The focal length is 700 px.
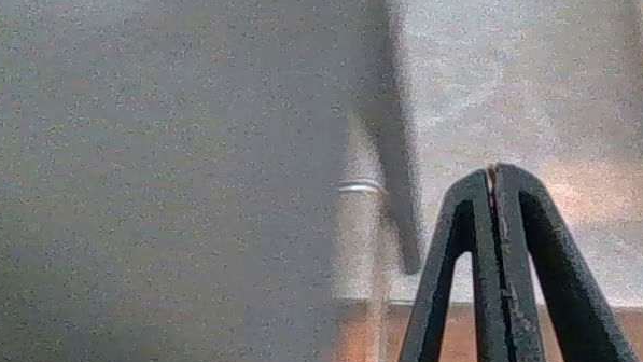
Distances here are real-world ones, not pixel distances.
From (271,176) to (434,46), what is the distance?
93.9 cm

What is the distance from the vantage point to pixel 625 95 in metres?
1.013

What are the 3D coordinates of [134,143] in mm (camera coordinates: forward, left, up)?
(275, 67, 14)

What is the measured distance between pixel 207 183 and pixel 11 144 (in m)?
0.079

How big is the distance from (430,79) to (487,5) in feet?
0.663

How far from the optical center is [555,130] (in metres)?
0.995

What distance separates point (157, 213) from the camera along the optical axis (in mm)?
257

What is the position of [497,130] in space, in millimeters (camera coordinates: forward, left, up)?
(1015, -270, 76)

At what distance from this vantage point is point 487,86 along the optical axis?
1.073 metres

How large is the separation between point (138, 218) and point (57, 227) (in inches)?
1.08

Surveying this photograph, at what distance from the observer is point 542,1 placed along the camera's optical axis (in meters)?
1.168

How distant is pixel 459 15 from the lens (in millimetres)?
1186

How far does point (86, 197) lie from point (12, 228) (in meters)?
0.026

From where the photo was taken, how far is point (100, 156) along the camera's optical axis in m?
0.274

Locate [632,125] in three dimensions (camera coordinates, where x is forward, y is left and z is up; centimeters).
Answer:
(97.5, -47.0, 8.5)

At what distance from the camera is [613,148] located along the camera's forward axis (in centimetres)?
95.7

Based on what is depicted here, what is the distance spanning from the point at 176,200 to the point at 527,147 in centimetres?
81.6

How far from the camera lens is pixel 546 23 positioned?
44.76 inches
